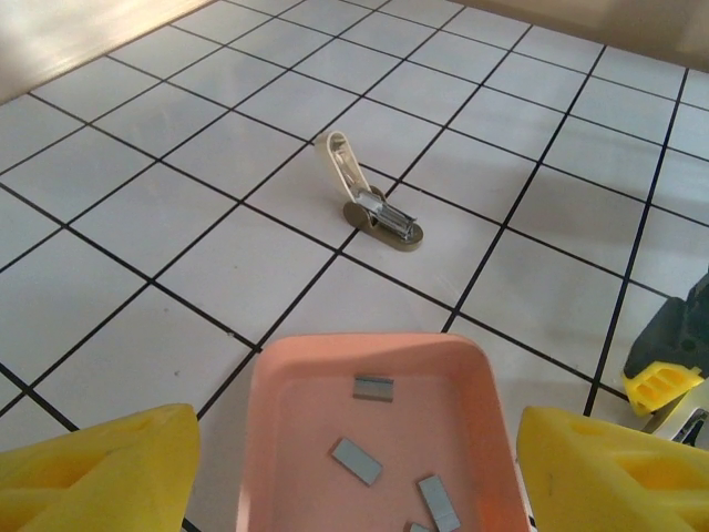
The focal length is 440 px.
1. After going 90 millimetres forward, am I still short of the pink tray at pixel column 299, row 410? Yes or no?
Yes
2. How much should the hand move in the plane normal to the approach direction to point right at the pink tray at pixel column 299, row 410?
34 millimetres left and 123 millimetres down
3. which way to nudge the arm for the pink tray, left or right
left
